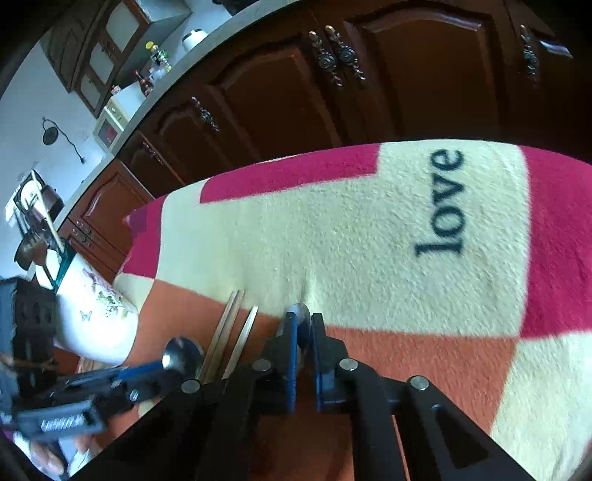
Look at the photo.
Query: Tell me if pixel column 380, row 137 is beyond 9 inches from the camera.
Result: yes
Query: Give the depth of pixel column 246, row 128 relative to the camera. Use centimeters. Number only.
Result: 56.4
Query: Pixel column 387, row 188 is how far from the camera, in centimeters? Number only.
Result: 10.7
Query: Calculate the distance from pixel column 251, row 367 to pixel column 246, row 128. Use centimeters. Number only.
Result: 65.9
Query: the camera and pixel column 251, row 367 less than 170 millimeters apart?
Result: yes
